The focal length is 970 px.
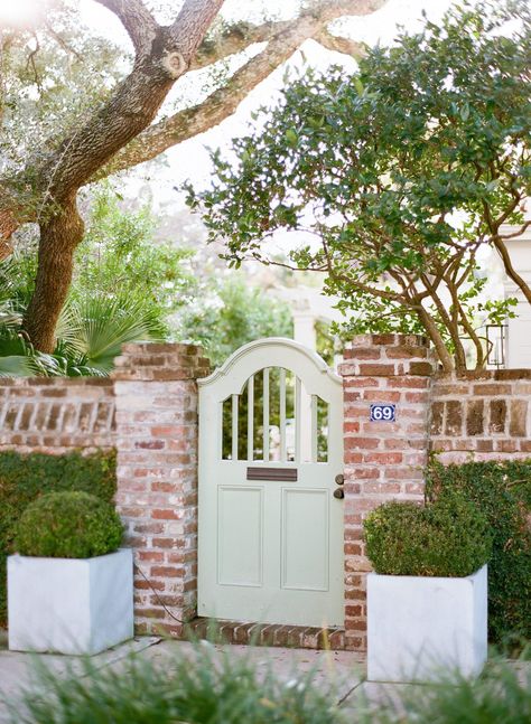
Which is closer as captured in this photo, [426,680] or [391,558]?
[426,680]

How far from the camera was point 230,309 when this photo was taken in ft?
66.1

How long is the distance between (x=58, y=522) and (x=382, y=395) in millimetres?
2117

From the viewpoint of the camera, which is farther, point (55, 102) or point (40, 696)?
point (55, 102)

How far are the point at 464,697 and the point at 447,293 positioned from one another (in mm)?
10618

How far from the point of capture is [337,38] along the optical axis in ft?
42.1

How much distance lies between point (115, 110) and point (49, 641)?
5.05 metres

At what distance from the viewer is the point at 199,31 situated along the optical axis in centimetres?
923

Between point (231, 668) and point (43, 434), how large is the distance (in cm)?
359

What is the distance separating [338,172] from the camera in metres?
6.54

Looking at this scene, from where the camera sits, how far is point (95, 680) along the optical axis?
3.38 m

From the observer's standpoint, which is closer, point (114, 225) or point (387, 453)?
point (387, 453)

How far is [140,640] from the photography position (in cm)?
623

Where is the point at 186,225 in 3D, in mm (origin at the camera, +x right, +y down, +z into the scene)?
(-2266, -3921, 27875)

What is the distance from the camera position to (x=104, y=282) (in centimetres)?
1366

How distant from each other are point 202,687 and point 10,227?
674cm

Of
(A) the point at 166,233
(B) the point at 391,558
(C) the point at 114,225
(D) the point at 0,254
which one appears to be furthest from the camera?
(A) the point at 166,233

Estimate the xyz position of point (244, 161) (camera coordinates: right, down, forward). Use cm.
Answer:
(-15, -141, 682)

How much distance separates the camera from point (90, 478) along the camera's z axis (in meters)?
6.59

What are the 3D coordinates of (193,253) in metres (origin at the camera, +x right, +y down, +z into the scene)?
(-1.17, -1.76, 15.75)

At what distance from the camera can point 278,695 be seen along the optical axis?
3.45m

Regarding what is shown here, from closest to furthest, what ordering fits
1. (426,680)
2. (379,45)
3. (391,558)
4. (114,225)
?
1. (426,680)
2. (391,558)
3. (379,45)
4. (114,225)

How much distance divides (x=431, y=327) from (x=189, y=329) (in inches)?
486
